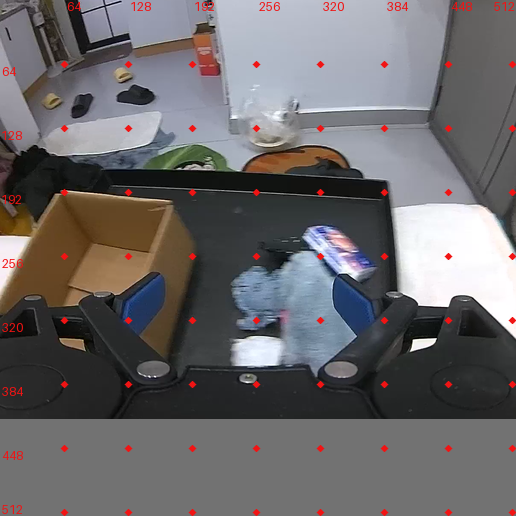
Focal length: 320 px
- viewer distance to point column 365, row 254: 33.9 centimetres.
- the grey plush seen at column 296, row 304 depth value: 25.3 centimetres.
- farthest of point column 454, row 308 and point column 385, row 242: Point column 385, row 242.
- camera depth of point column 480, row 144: 92.3 centimetres.
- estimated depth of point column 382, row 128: 128.1 centimetres.
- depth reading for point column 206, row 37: 154.1 centimetres.
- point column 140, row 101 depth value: 152.6 centimetres.
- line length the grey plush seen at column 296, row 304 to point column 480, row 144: 106.9 centimetres.
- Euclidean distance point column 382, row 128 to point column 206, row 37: 103.8 centimetres.
